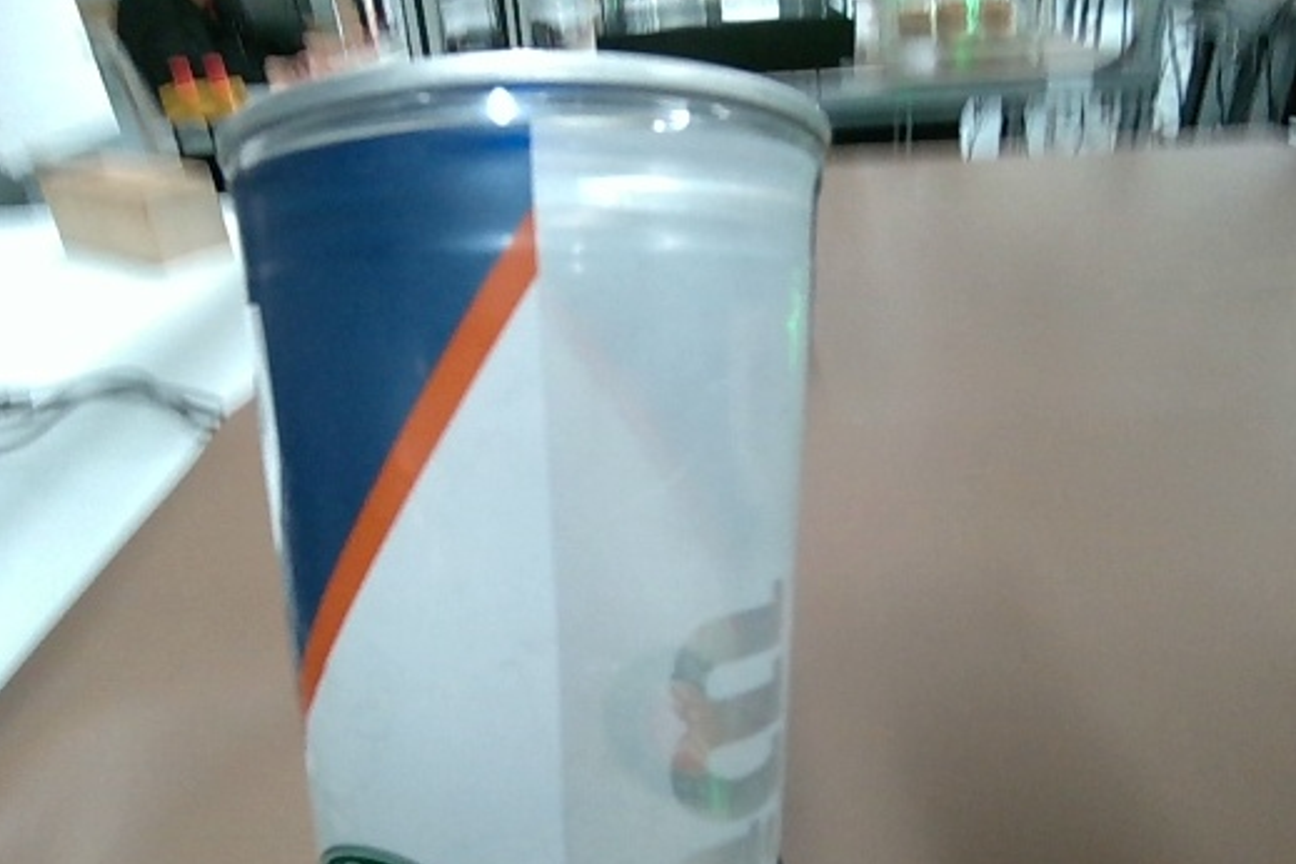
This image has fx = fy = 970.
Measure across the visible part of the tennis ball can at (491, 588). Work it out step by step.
Physical size ≈ 5.6 cm
Opposite edges: (291, 615), (796, 547)
Apparent size = √((796 − 291)² + (615 − 547)²) = 510 px
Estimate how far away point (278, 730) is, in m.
0.468
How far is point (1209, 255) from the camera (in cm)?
90.9
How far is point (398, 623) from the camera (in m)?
0.097
